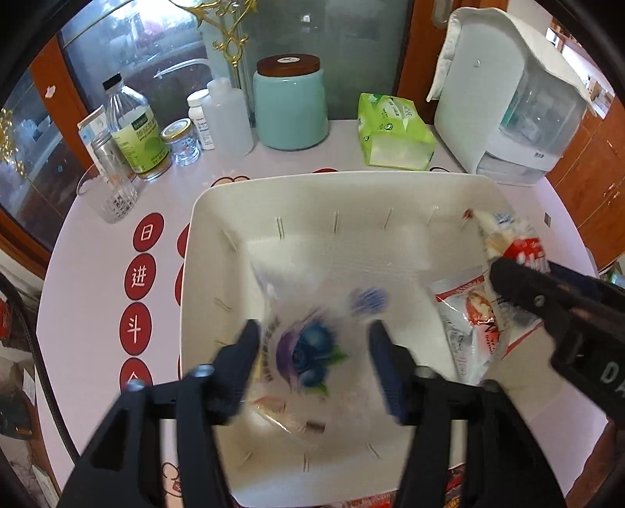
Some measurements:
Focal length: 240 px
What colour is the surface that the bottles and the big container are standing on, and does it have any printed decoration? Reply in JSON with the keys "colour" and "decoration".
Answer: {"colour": "pale pinkish white", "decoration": "red circles with Chinese characters"}
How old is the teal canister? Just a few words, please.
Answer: Can't tell its age from a photo.
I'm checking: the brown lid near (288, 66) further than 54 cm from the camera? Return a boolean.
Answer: False
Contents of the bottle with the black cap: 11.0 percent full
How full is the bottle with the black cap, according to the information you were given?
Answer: The bottle with the black cap is 11.0 percent full.
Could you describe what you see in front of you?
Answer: My two black gripper fingers are over a large cream-coloured container holding a clear plastic bag with a blue and purple fruit picture, with red and white packets at its right side. Around it on a pale tabletop are bottles, glasses, a teal canister, a green soft pack and a white dispenser-like box. Behind them are wood-framed glass panes, and wooden cabinets show on the right.
